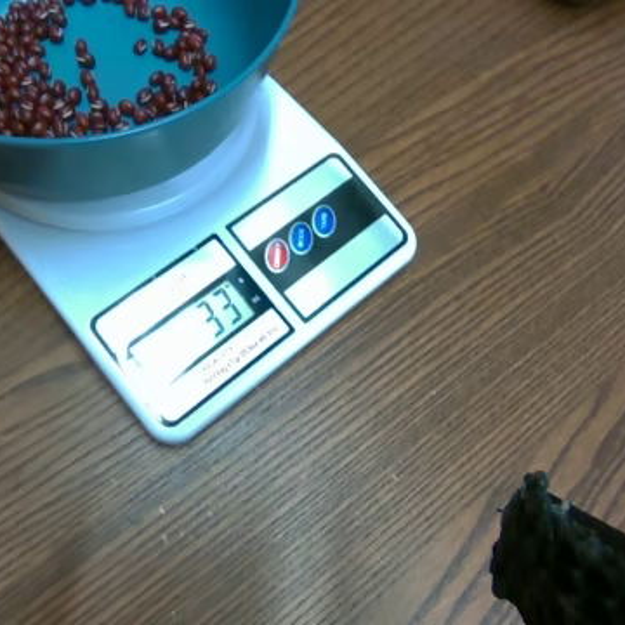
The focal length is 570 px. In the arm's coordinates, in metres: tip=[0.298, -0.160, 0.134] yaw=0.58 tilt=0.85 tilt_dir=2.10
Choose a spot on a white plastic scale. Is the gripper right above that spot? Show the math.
White plastic scale: pixel (197, 275)
Spot straight below the gripper: (219, 531)
Offset right in the picture ≈ -0.013 m
Offset up in the picture ≈ 0.102 m
Picture right, in the arm's axes = (cos(yaw), sin(yaw)) = (cos(0.58), sin(0.58)) = (0.836, 0.548)
Picture up, in the arm's axes = (-sin(yaw), cos(yaw)) = (-0.548, 0.836)
Move = offset right × picture right + offset up × picture up = -0.013 × (0.836, 0.548) + 0.102 × (-0.548, 0.836) = (-0.067, 0.078) m
Goal = tip + move = (0.298, -0.160) + (-0.067, 0.078) = (0.231, -0.082) m
Length of the move = √((-0.067)² + 0.078²) = 0.103 m
Lined up (within 0.02 m)? 0.103 ≥ 0.02, so no
